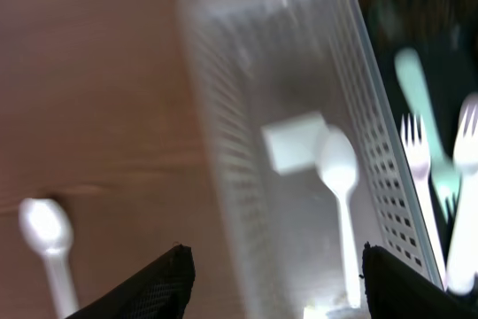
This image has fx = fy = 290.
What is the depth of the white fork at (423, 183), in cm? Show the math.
True size ~ 15.8 cm
Opposite edges: (409, 115), (445, 288)
Size in the image = sqrt((445 - 409)**2 + (288 - 115)**2) = 177 px
Depth = focal length * true size / size in the image = 290 * 15.8 / 177 = 25.9 cm
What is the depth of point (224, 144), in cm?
30.4
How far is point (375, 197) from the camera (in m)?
0.28
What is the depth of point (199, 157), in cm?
30.6
